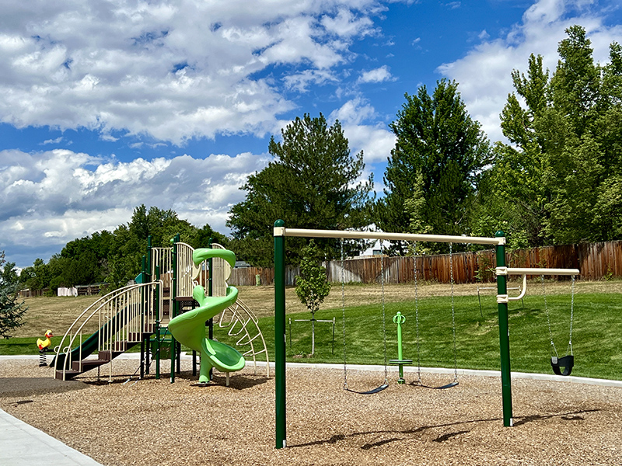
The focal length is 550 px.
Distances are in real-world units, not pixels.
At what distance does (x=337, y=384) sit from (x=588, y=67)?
33964 millimetres

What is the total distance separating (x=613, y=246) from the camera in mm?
29000

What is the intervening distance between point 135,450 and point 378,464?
9.18 ft

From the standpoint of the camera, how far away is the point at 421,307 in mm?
22297

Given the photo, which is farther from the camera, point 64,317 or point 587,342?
point 64,317

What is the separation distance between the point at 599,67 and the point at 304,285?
30.5 meters

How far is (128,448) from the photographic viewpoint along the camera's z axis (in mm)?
6355

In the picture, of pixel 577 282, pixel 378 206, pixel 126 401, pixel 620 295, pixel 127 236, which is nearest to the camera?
pixel 126 401

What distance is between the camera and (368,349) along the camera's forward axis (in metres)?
17.0

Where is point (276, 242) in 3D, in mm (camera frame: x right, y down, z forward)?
(-384, 108, 6121)

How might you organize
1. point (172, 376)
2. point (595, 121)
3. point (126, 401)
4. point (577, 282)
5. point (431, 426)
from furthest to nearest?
point (595, 121)
point (577, 282)
point (172, 376)
point (126, 401)
point (431, 426)

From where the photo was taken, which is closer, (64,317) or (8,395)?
(8,395)

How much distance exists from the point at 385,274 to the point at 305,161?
43.7 ft

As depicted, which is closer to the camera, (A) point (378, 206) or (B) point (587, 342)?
(B) point (587, 342)

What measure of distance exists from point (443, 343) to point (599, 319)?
4500 mm

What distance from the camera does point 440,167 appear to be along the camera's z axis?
144 feet

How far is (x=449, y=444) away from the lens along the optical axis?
20.0 ft

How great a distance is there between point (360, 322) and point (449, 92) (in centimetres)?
2872

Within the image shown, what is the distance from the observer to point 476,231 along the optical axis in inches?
1357

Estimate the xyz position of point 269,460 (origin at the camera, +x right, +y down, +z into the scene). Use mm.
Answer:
(-422, 2317, 5602)

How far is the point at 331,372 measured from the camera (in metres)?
12.7

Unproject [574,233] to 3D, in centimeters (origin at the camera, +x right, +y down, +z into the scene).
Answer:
(1606, 2, 3356)

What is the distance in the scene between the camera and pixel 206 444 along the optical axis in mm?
6379
